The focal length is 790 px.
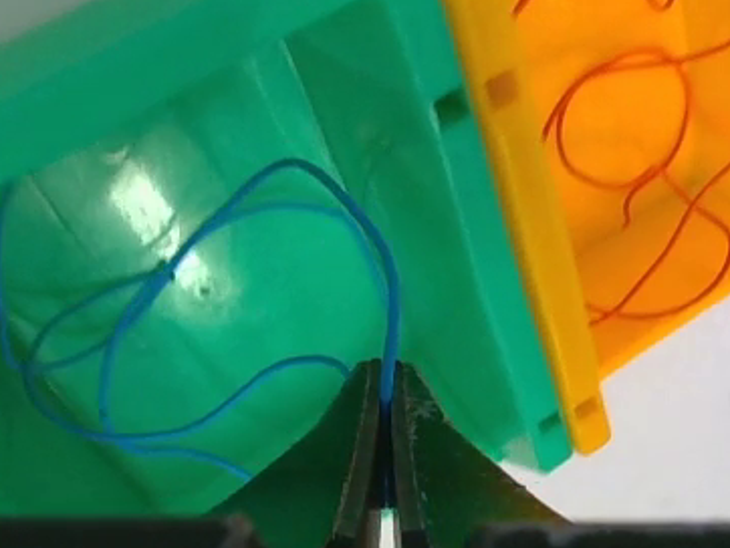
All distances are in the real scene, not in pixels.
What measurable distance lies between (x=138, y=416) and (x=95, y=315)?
0.120 ft

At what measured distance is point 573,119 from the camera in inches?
9.46

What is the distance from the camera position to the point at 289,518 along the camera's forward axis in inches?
2.98

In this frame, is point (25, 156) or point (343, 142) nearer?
point (25, 156)

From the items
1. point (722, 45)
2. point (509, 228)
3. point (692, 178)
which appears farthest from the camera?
point (692, 178)

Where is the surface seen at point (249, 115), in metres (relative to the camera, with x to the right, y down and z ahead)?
(-0.030, -0.040, 0.205)

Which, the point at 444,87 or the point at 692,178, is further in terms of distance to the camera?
the point at 692,178

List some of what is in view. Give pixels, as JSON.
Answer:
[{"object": "orange wire", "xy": [652, 152]}]

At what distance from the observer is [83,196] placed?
199 mm

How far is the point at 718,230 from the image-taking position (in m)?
0.259

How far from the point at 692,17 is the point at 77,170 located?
0.593 ft

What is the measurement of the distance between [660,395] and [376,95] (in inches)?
9.48

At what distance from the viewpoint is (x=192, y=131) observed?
20.1 centimetres

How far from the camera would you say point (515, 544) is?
3.2 centimetres

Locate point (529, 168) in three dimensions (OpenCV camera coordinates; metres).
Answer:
(0.031, -0.020, 0.152)

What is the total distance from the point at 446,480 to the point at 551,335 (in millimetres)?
94

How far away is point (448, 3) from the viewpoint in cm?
13.0

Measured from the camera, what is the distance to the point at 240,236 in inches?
8.70
